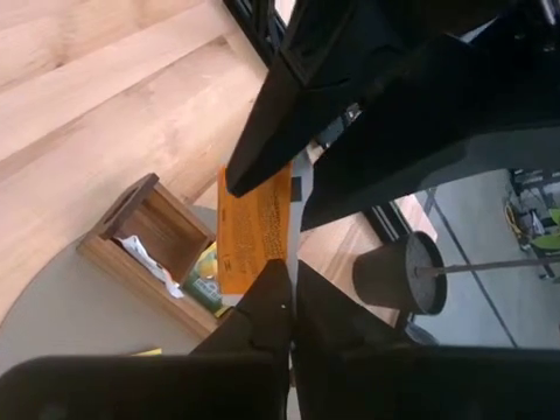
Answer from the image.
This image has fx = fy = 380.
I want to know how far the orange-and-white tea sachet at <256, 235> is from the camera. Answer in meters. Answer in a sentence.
The orange-and-white tea sachet at <256, 235> appears at a camera distance of 0.124 m.
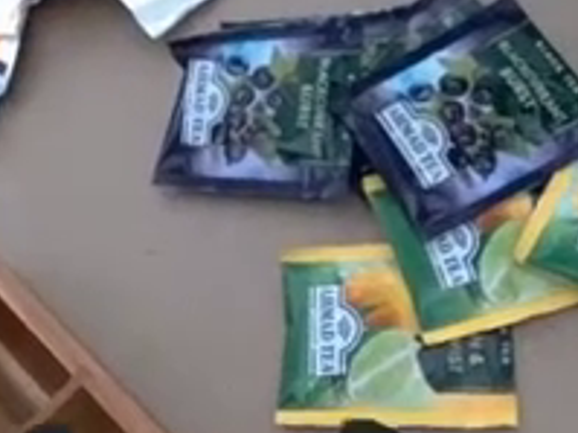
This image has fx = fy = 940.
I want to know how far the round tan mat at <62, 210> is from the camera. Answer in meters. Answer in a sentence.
The round tan mat at <62, 210> appears at a camera distance of 0.374 m.
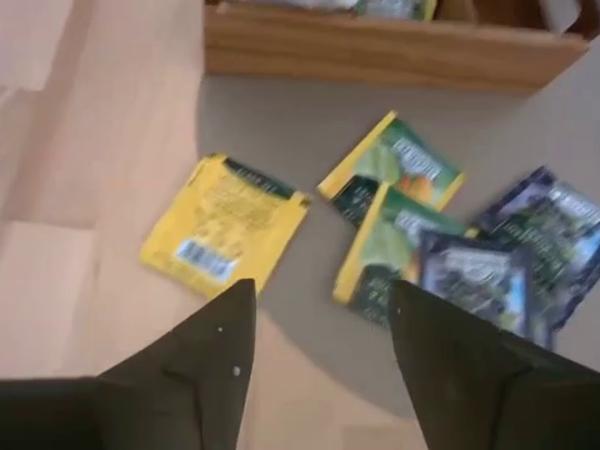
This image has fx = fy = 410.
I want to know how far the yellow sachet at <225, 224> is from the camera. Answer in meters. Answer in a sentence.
The yellow sachet at <225, 224> appears at a camera distance of 0.217 m.
